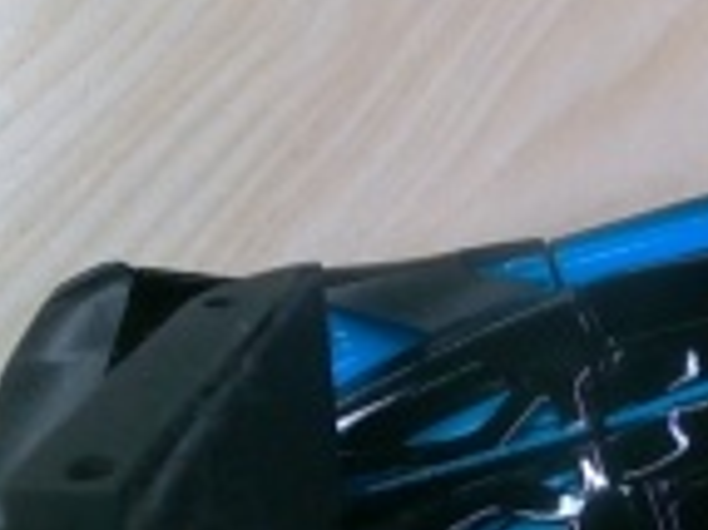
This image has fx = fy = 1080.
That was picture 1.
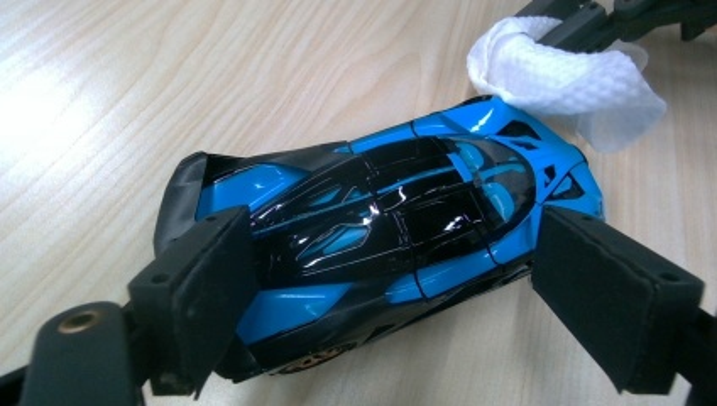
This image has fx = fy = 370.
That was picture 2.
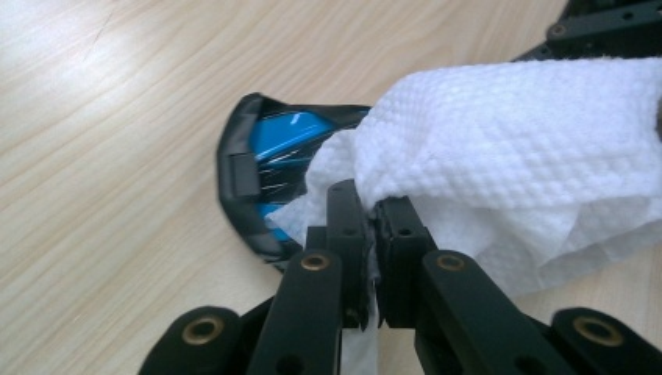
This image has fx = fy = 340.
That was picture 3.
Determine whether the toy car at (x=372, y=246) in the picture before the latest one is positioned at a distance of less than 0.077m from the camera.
No
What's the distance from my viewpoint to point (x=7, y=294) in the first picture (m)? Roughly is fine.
Approximately 0.17m.
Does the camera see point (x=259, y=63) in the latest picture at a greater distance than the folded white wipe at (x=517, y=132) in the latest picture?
Yes
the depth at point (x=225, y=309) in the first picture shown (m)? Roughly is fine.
0.09m or so.
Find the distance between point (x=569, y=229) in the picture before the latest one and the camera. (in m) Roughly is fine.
Depth: 0.08m.
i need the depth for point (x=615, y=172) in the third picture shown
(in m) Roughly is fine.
Looks like 0.09m.
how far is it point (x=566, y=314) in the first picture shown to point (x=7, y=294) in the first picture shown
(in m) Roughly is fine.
Approximately 0.09m.
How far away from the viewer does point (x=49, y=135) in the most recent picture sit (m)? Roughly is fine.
The depth is 0.15m.
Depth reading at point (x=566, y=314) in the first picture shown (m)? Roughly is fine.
It's roughly 0.12m from the lens.
